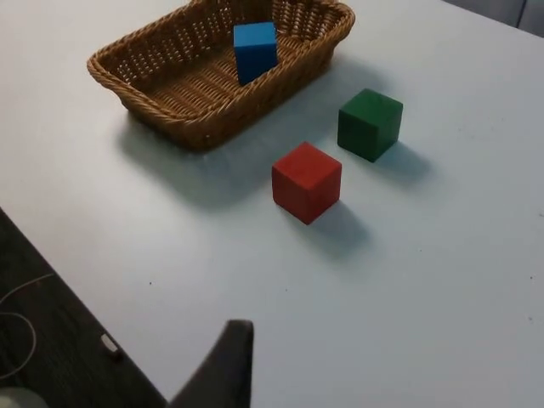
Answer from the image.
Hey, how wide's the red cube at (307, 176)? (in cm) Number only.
7.2
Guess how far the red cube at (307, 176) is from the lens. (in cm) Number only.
48.5
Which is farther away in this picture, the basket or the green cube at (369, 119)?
basket
